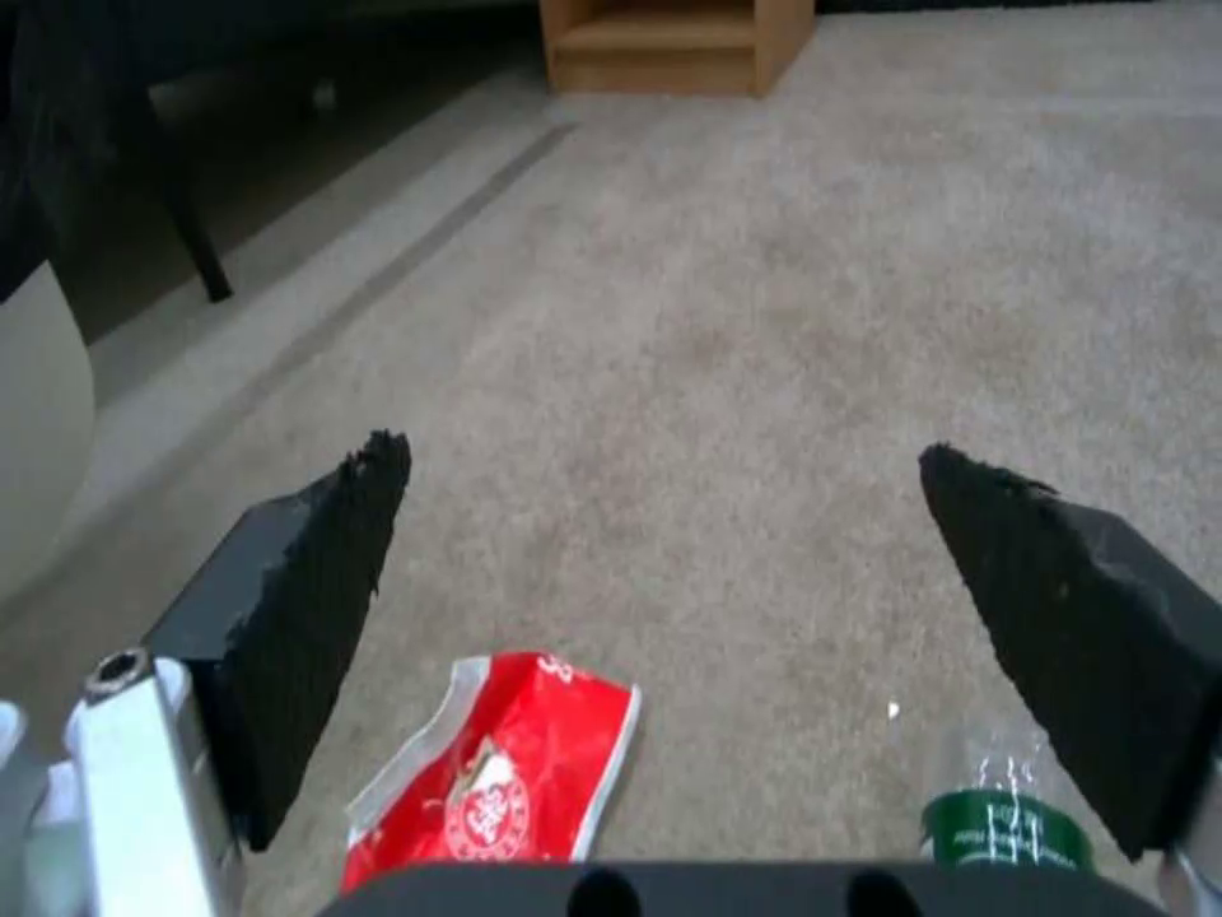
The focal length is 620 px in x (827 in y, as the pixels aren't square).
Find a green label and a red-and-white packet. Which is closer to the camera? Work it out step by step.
Green label: pixel (969, 825), depth ≈ 23.3 cm
Red-and-white packet: pixel (507, 778), depth ≈ 29.5 cm
Depths: 23.3 < 29.5
Closer: green label
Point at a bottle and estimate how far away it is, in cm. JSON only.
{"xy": [999, 787], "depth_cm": 23.8}
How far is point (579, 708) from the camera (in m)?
0.322
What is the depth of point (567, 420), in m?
0.517
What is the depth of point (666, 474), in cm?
46.1
